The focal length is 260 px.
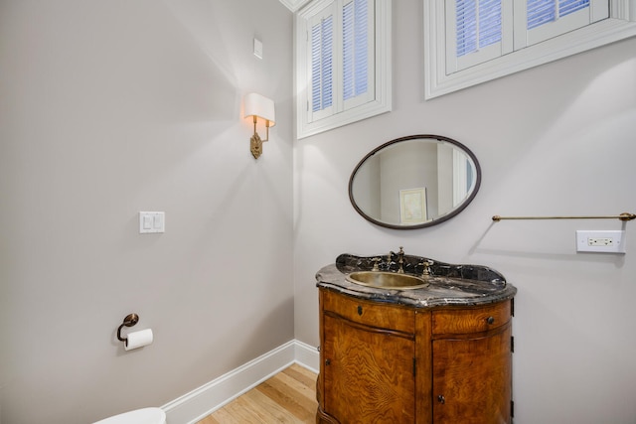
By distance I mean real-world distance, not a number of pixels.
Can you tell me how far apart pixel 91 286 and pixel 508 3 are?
2.61 meters

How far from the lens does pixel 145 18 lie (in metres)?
1.51

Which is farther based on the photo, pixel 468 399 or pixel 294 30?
pixel 294 30

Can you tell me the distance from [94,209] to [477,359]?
197 cm

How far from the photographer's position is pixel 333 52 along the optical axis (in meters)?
2.12

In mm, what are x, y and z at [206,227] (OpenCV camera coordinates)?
(-760, 108, 1759)

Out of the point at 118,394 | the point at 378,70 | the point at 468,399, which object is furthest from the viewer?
the point at 378,70

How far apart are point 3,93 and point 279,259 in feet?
5.86

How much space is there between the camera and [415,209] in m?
1.72

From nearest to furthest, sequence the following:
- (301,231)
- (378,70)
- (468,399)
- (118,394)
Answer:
(468,399), (118,394), (378,70), (301,231)

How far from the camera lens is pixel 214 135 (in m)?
1.81

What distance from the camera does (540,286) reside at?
132 centimetres

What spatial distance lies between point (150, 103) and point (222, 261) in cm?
108

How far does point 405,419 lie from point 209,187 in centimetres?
171

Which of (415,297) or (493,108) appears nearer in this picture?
(415,297)

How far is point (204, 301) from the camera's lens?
1742 mm

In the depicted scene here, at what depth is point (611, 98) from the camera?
116 centimetres

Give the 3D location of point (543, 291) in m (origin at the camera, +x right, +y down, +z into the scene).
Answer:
(1.14, 0.40, 1.32)

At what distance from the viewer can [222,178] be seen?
6.07 ft

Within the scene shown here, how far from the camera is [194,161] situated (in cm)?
170

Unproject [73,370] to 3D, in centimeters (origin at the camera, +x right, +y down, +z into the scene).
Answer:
(-117, 76, 124)

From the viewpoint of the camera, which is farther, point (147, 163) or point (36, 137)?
point (147, 163)

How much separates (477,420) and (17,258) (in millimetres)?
2135
